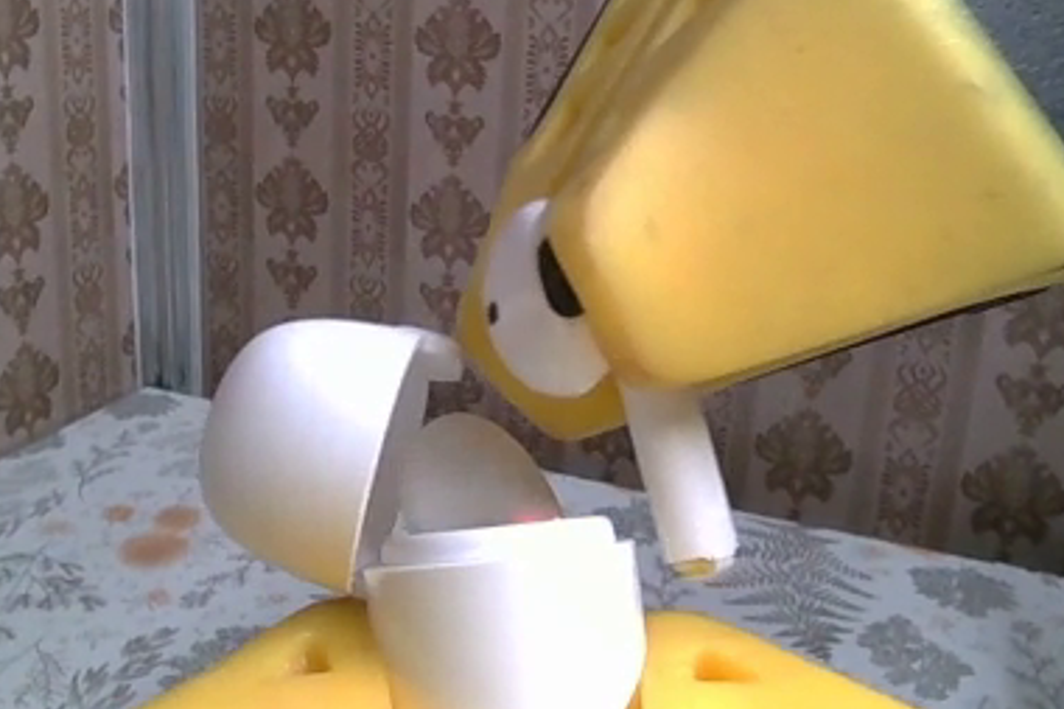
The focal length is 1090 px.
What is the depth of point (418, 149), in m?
0.84
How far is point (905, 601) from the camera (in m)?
0.64
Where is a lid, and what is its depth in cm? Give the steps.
Position in the image: (317, 410)
Endpoints: (261, 557), (364, 323)
Size in pixels = sqrt((364 - 261)^2 + (557 - 323)^2) = 256 px
True size: about 1.8 cm
Depth = focal length * true size / size in pixels = 1090 * 1.8 / 256 = 7.7 cm
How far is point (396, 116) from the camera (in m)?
0.84
